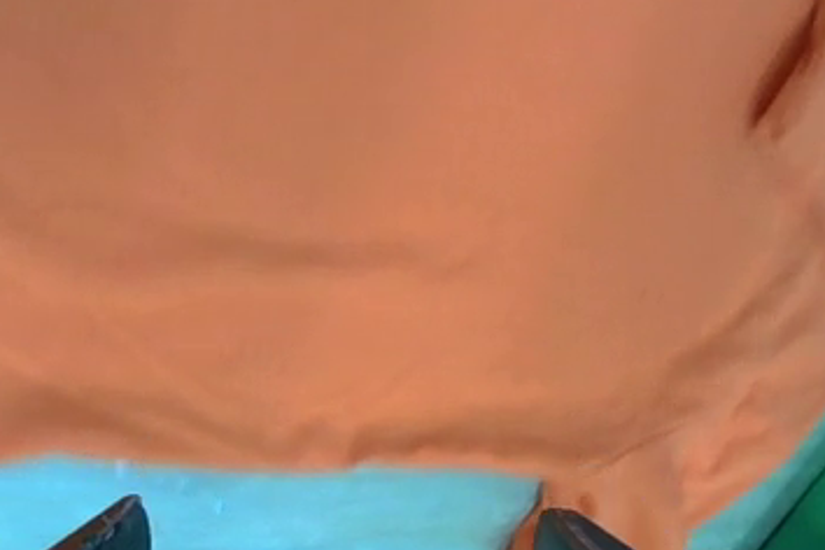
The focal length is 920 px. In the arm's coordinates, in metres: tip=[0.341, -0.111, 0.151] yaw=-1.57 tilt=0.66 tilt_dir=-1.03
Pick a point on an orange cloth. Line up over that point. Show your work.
Orange cloth: at (502, 157)
Where the gripper would land: (70, 250)
Error right in the image ≈ 0.150 m
Error up in the image ≈ 0.002 m
Image right, in the arm's axes = (cos(yaw), sin(yaw)) = (cos(-1.57), sin(-1.57)) = (0.001, -1.000)
Image up, in the arm's axes = (-sin(yaw), cos(yaw)) = (1.000, 0.001)
Move = error right × image right + error up × image up = 0.150 × (0.001, -1.000) + 0.002 × (1.000, 0.001) = (0.002, -0.150) m
Target = tip + move = (0.341, -0.111) + (0.002, -0.150) = (0.343, -0.261) m
Distance to move = √(0.002² + (-0.150)²) = 0.150 m
Lined up before the move (within 0.02 m)? 0.150 ≥ 0.02, so no
